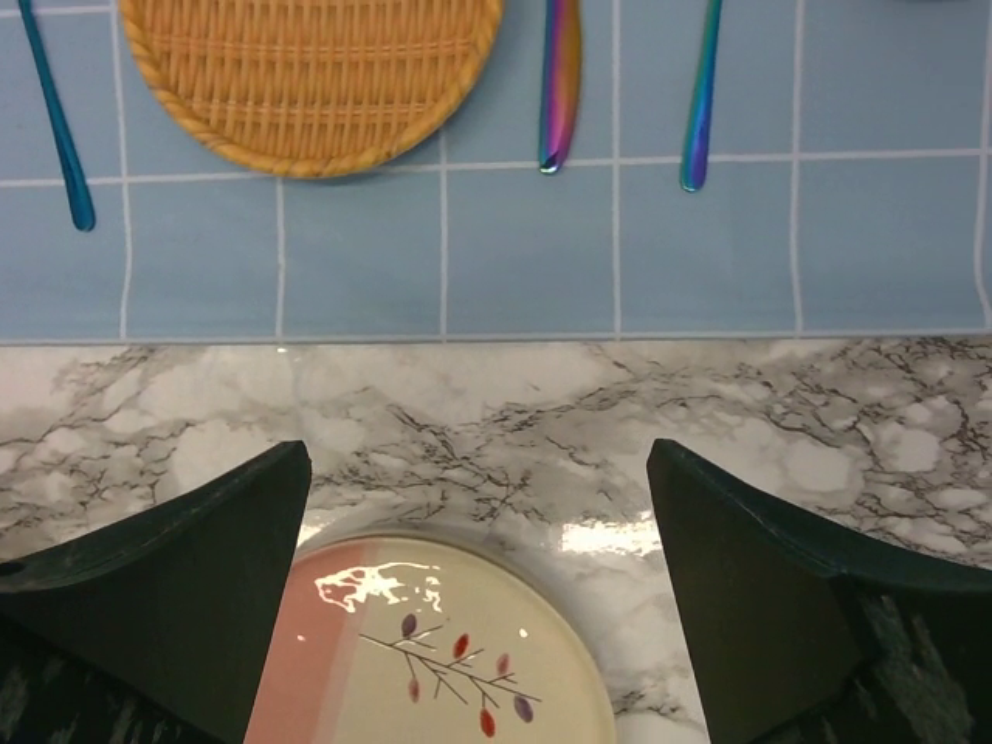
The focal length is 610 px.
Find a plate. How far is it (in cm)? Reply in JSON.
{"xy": [411, 642], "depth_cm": 29.7}
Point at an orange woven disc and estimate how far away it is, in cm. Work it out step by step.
Pixel: (304, 89)
Edges: (151, 88), (470, 88)
Span in pixels = 470 - 151 = 319 px
Actual span ~ 14.8 cm
Depth = focal length * actual span / span in pixels = 610 * 14.8 / 319 = 28.3 cm
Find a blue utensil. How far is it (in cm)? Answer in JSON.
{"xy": [81, 202], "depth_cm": 30.9}
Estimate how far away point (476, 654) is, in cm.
29.4
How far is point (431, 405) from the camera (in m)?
0.305
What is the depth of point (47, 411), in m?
0.323
